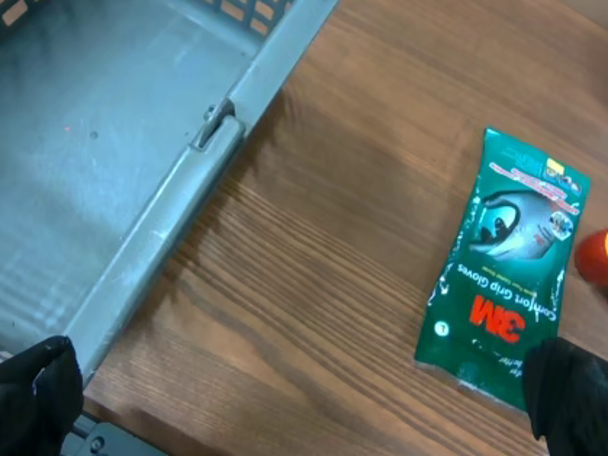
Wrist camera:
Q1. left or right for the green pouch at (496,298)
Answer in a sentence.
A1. Measured against the claw, the green pouch at (496,298) lies right.

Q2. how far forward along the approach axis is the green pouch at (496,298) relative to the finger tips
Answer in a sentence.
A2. Only counting the approach direction, the green pouch at (496,298) is forward of the fingertip plane by 309 millimetres.

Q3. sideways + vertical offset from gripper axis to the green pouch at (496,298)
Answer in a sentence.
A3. It's 189 millimetres to the right and 229 millimetres down in the gripper's frame.

